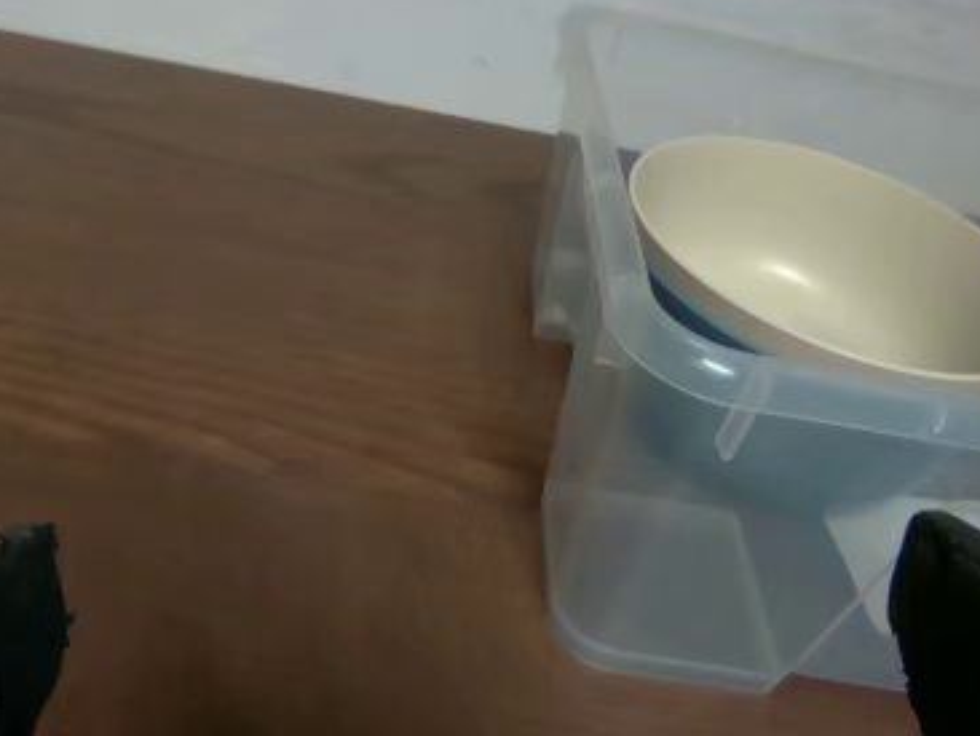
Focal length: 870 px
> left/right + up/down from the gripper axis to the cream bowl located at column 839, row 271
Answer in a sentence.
To center the cream bowl located at column 839, row 271 on the tool axis, the gripper moves 17.2cm right and 10.8cm down.
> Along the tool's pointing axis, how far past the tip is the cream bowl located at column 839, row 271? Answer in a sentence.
The remaining forward travel before the fingers are even with the cream bowl located at column 839, row 271 is 28.2cm.
